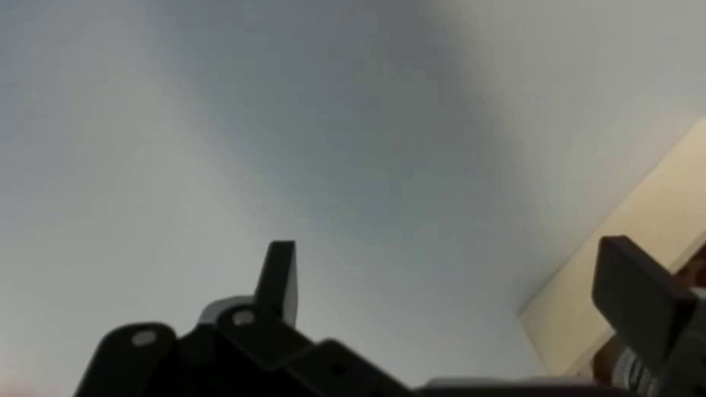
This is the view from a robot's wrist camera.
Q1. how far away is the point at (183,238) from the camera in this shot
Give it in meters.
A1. Looks like 0.290 m.

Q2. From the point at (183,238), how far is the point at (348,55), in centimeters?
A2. Roughly 12.6 cm.

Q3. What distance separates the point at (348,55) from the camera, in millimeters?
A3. 261 mm, roughly.

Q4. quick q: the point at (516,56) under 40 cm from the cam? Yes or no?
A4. yes

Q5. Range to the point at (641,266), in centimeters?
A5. About 13.9 cm from the camera.

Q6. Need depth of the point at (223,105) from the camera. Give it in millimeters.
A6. Maybe 270 mm.

